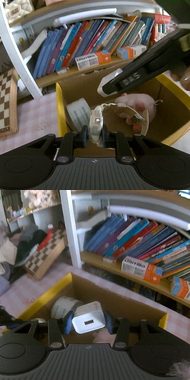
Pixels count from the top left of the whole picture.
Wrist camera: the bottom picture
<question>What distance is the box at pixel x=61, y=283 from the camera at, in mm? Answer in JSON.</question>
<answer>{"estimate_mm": 244}</answer>
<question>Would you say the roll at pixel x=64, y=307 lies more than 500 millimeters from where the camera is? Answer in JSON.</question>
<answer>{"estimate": false}</answer>
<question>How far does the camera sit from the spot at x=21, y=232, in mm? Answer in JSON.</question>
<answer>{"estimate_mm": 477}</answer>
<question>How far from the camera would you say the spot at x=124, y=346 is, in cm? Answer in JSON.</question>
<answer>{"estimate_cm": 5.5}</answer>
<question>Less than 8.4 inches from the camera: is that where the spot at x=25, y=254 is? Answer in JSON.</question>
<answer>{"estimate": false}</answer>
